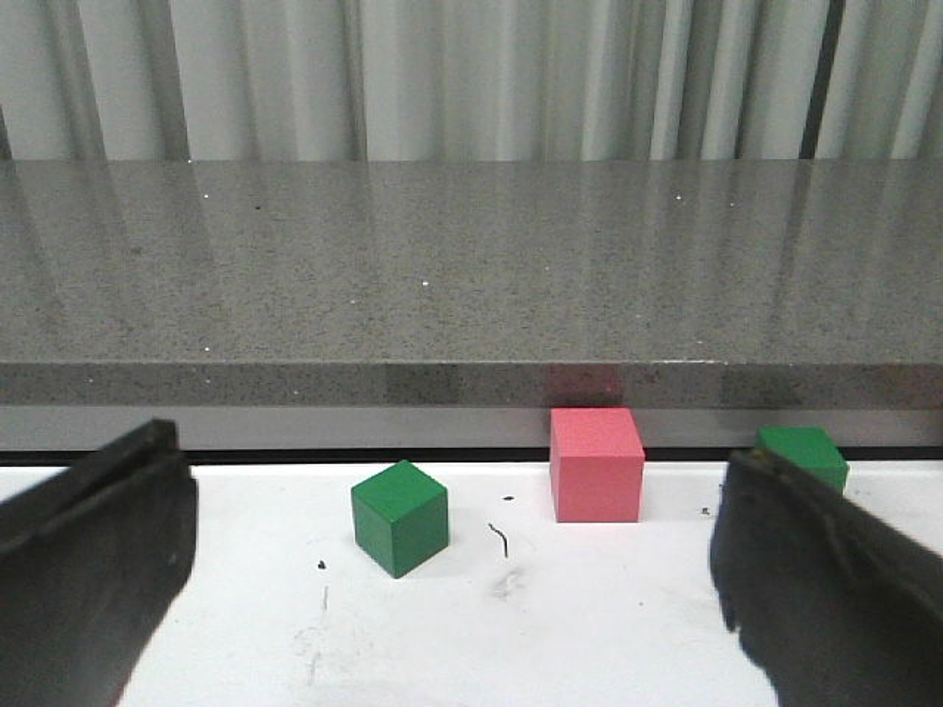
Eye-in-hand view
Prompt: Approaching the green cube at (401, 504) to sweep it apart from the smaller red cube at (597, 455): come at it from the left or right, in camera terms?
Response: right

Prompt: Taking error as where the robot ended minus where it should be, in image x increasing rightward: if it should be at the green cube at (401, 504) but ended at the smaller red cube at (597, 455), is the error negative or positive?
Response: positive

